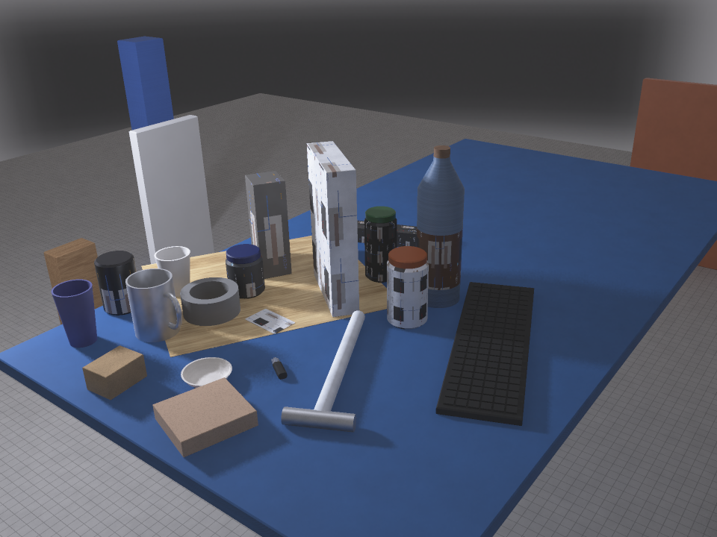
From the lens, pixel (628, 330) is about 130 centimeters away.
The can at (114, 280) sits 136 centimeters from the camera.
The z-distance from the camera to the mug at (154, 305) is 127 centimeters.
The bottle at (441, 228) sits 132 centimeters from the camera.
Pixel (573, 177) is at a depth of 208 centimeters.
